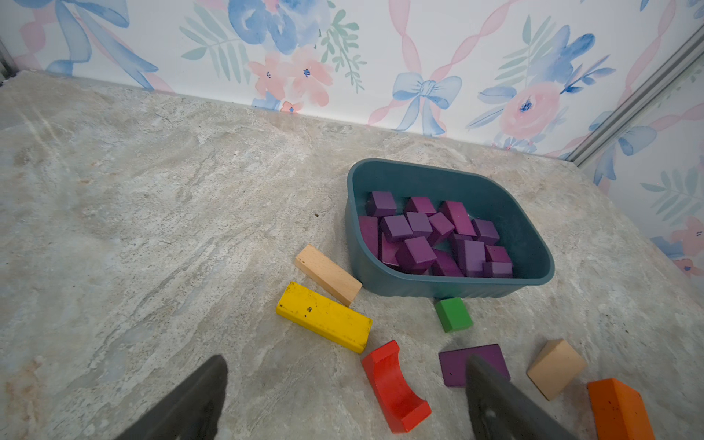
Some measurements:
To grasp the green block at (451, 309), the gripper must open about 33 millimeters.
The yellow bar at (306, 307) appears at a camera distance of 235 millimeters.
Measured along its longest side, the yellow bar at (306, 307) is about 89 millimeters.
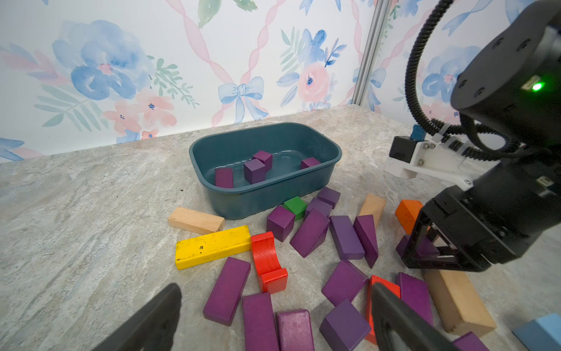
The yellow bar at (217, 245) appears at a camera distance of 243 millimeters.
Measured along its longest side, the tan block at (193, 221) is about 78 millimeters.
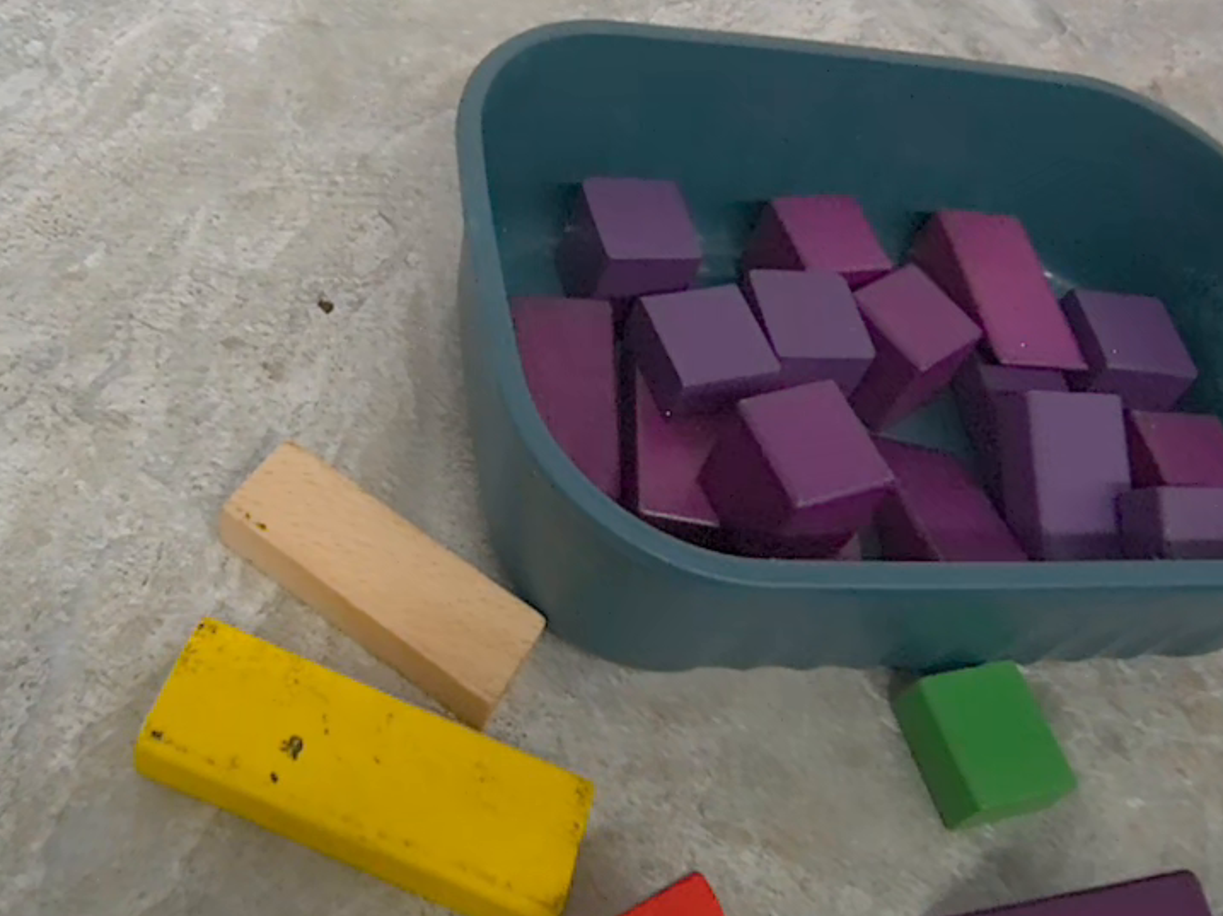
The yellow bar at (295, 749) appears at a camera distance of 230 millimeters.
